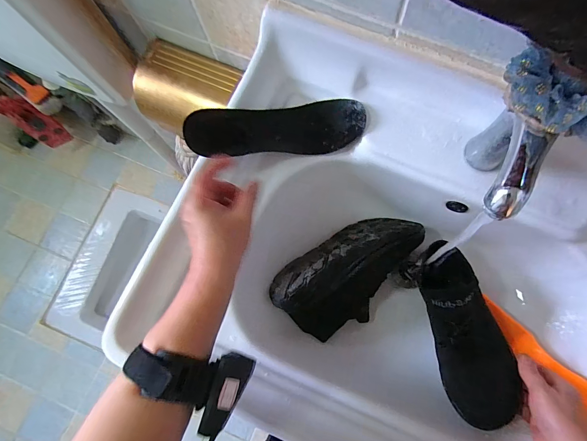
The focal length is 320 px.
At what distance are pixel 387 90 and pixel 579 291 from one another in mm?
375

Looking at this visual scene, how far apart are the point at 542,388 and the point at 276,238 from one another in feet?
1.218

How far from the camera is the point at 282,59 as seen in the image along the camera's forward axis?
0.452 metres

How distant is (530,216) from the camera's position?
0.398 metres

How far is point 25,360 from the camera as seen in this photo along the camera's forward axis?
1199 mm

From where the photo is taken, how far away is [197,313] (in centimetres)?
29.0

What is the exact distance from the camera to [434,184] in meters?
0.425

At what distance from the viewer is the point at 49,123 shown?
122.4cm

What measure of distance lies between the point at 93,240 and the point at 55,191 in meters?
0.236

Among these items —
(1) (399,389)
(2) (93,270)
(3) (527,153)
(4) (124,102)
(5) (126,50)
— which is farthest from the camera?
(2) (93,270)

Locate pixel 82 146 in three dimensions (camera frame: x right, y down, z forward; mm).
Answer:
(-835, -286, 1382)

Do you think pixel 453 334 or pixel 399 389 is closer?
pixel 453 334

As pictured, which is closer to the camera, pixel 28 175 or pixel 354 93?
pixel 354 93

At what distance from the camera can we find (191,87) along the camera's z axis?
24.23 inches

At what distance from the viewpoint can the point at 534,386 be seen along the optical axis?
33.7 centimetres

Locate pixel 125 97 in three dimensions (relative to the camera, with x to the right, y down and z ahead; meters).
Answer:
(-0.350, -0.254, 0.727)

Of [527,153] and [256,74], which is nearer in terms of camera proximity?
[527,153]

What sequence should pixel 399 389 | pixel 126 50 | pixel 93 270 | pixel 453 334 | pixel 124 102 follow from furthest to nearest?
1. pixel 93 270
2. pixel 124 102
3. pixel 126 50
4. pixel 399 389
5. pixel 453 334

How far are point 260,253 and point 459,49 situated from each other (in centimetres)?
34.9

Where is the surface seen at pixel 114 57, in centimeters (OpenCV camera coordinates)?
(-33.0, -30.1, 65.2)

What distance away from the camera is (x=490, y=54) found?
35.2cm

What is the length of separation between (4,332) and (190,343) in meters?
1.300

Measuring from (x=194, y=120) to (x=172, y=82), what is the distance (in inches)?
10.56
